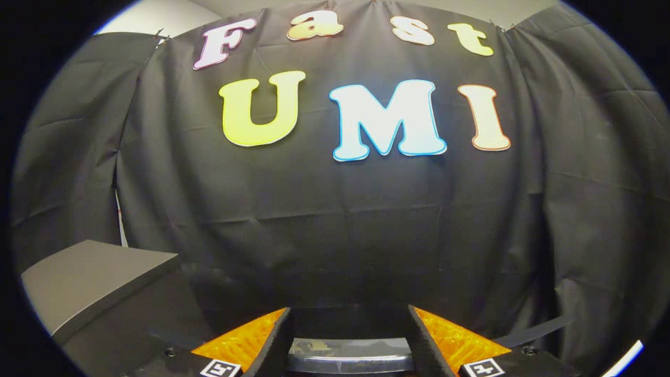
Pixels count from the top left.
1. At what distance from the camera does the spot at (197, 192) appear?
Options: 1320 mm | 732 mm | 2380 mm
732 mm
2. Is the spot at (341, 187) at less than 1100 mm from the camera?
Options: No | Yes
Yes
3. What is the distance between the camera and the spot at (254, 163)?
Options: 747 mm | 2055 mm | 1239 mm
747 mm
